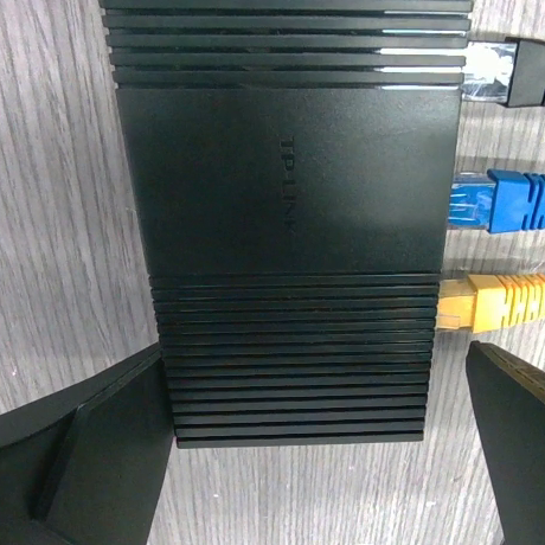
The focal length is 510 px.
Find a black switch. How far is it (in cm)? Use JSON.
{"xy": [289, 236], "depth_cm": 10.7}
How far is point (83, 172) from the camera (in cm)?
12.5
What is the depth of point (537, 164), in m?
0.13
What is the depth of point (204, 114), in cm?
9.5
